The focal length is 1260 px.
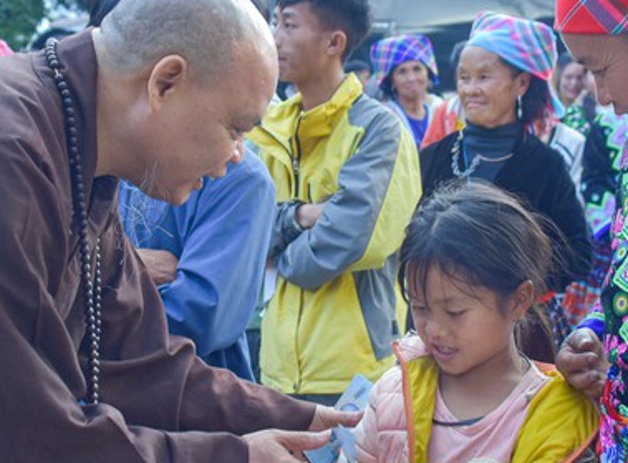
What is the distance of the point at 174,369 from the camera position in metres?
2.44

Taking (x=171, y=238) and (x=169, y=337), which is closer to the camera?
(x=169, y=337)

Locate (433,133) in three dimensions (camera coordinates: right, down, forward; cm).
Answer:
(65, -53, 689)

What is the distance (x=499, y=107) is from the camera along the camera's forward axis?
4.27m

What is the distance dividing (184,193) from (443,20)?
12750 millimetres

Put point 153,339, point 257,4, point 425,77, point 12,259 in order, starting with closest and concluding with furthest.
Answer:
point 12,259
point 153,339
point 257,4
point 425,77

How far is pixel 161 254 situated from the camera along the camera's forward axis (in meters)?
2.92

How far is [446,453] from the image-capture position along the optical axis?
8.17 feet

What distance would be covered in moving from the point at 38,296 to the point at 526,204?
7.75ft

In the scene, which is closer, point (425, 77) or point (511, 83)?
point (511, 83)

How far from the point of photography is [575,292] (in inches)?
209

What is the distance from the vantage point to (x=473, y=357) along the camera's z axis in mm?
2498

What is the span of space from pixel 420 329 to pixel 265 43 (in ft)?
2.36

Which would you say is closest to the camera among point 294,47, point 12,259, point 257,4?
point 12,259

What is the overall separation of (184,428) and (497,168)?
1999 mm

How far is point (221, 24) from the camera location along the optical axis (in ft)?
6.65

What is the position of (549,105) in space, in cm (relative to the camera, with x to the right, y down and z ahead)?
(82, -44, 440)

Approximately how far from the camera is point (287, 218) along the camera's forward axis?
12.3ft

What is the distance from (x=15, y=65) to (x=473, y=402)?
1.13 m

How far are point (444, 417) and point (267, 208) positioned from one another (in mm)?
734

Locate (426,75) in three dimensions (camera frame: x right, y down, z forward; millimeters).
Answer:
(723, -995, 8110)

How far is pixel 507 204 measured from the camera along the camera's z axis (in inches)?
103
